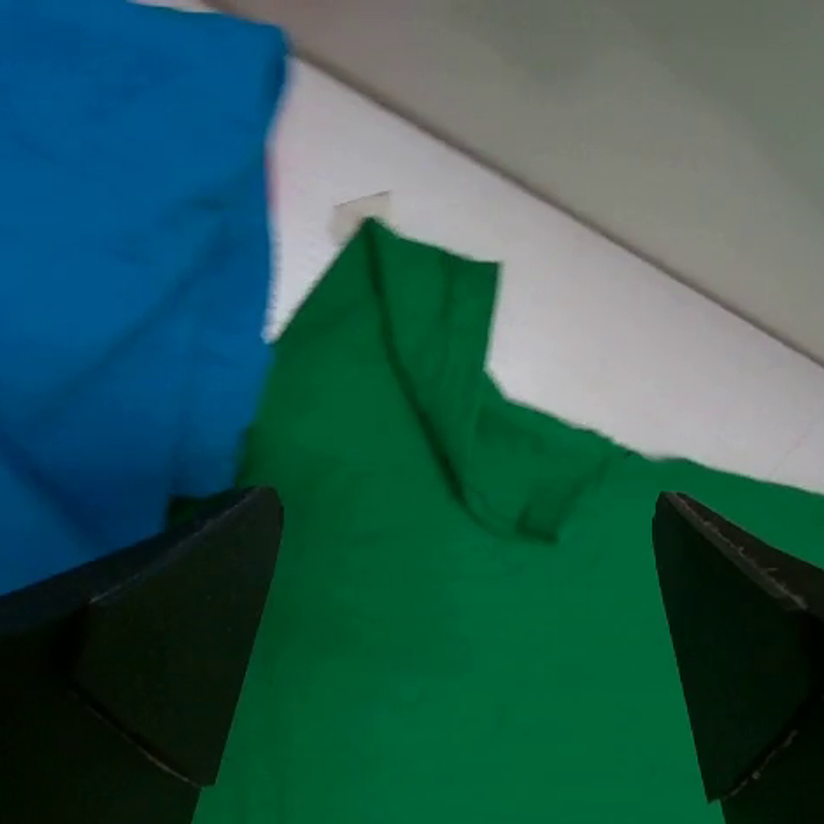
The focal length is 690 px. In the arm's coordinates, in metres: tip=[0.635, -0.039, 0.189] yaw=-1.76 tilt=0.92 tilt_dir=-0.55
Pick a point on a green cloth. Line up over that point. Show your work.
Green cloth: pixel (463, 670)
Spot straight below the gripper: (317, 449)
Gap right in the picture ≈ 0.070 m
Gap up in the picture ≈ -0.111 m
Picture right, in the arm's axes = (cos(yaw), sin(yaw)) = (cos(-1.76), sin(-1.76)) = (-0.188, -0.982)
Picture up, in the arm's axes = (-sin(yaw), cos(yaw)) = (0.982, -0.188)
Move = gap right × picture right + gap up × picture up = 0.070 × (-0.188, -0.982) + (-0.111) × (0.982, -0.188) = (-0.122, -0.048) m
New position = tip + move = (0.635, -0.039) + (-0.122, -0.048) = (0.513, -0.087) m
Length of the move = √((-0.122)² + (-0.048)²) = 0.131 m
Already lined up (within 0.02 m)? 0.131 ≥ 0.02, so no
